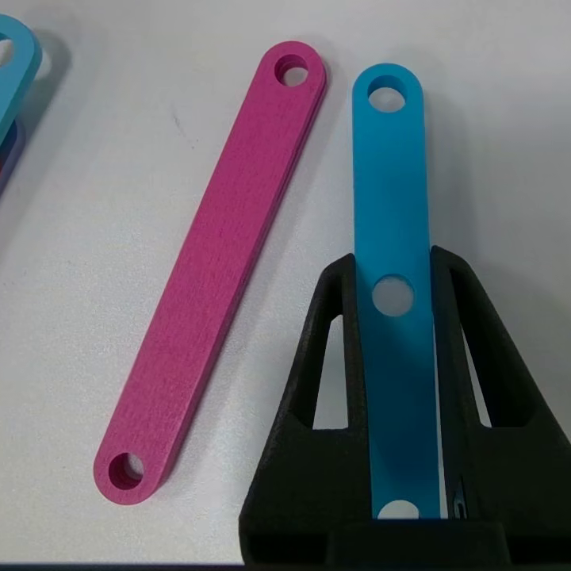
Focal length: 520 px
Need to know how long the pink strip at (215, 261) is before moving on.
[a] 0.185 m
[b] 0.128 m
b
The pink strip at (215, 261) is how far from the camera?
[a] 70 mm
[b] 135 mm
b
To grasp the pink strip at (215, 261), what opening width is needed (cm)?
2.0 cm
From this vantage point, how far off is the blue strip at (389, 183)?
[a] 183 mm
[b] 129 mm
b
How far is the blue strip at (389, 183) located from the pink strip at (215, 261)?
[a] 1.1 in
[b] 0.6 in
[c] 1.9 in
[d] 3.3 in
c
